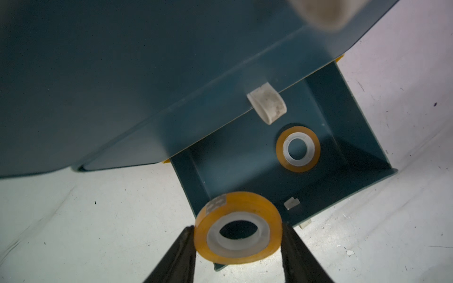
After a 34 mm push forward along its pointing axis, is the end effector still shy of the drawer seen at (x=338, y=188)?
yes
How far do I shift left or right to line up with the drawer seen at (x=338, y=188)?
110 mm to the right
